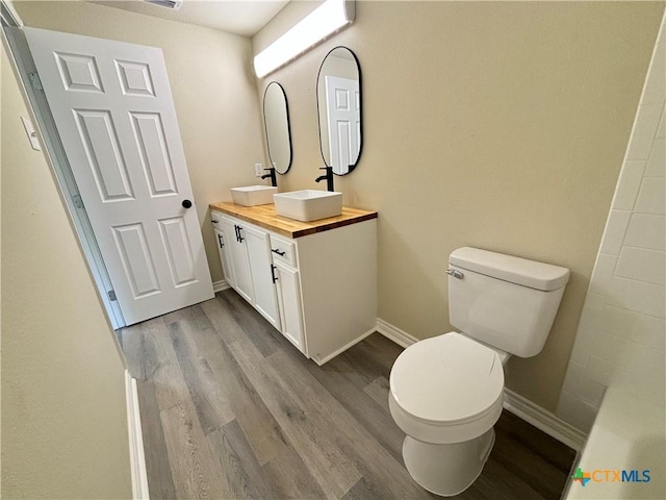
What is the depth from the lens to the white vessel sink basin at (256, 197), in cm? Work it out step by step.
Edge pixels: (231, 196), (277, 192)
Physical size parallel to the image plane ≈ 37.7 cm
Size in pixels = √((277 − 231)² + (196 − 192)²) = 46 px
Focal length ≈ 270 px
Distance from the camera = focal length × physical size ÷ size in pixels = 270 × 37.7 ÷ 46 = 221.3 cm
